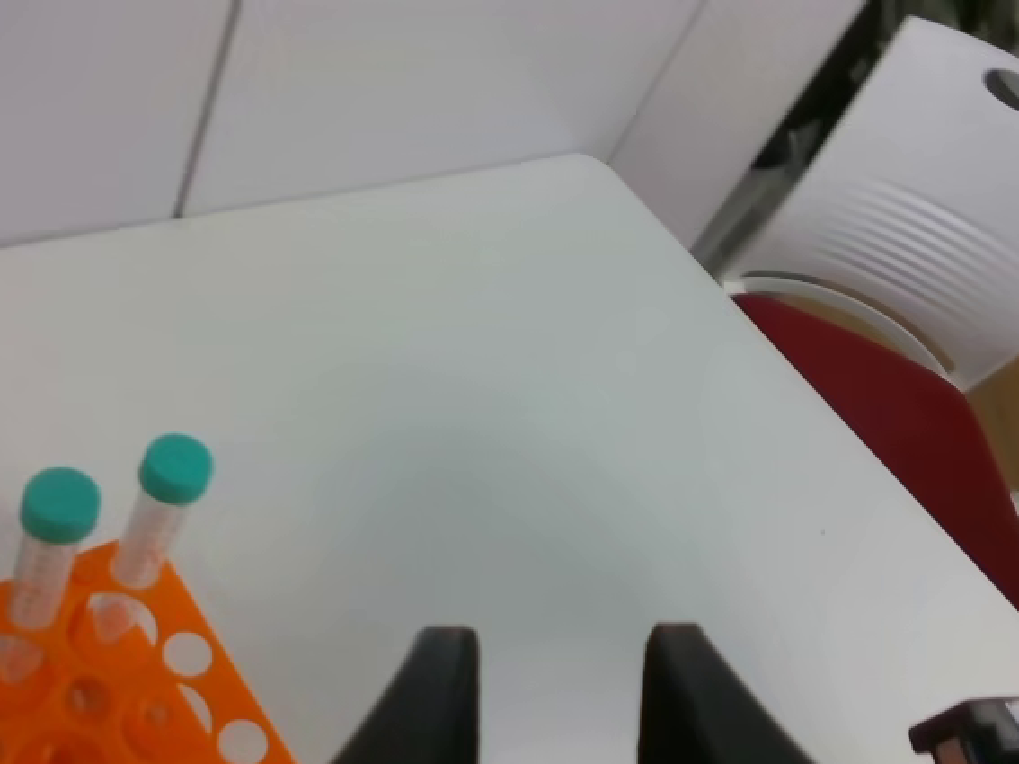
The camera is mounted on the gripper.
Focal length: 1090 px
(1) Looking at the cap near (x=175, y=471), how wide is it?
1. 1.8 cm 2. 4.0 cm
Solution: 1
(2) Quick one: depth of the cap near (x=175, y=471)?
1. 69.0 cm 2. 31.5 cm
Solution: 2
